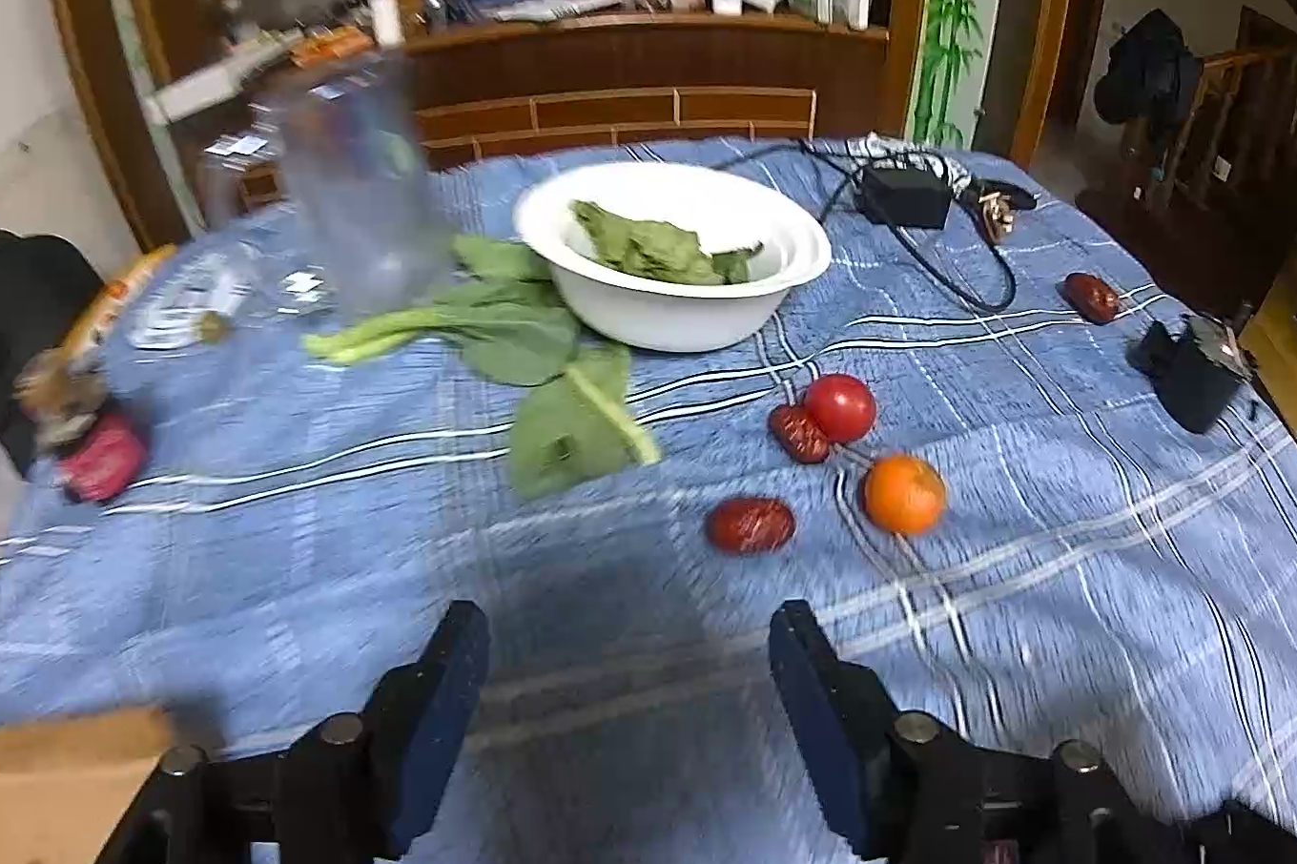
Considering the gripper fingers open to 9 millimetres, is the red date at x=752, y=524 narrow enough to fit between them?
Options: Yes | No
No
Measured from the camera's view, what's the offset of the red date at x=752, y=524 from the tomato at x=840, y=408 in left/right, up/down and forward/back?
Options: 43 millimetres to the right, 44 millimetres down, 26 millimetres back | 43 millimetres to the right, 44 millimetres up, 26 millimetres back | 43 millimetres to the left, 44 millimetres down, 26 millimetres back | 43 millimetres to the left, 44 millimetres up, 26 millimetres back
43 millimetres to the left, 44 millimetres down, 26 millimetres back
Is it left or right that the mandarin at x=905, y=494 needs to move in order to be horizontally centred in the image?
Options: left | right
left
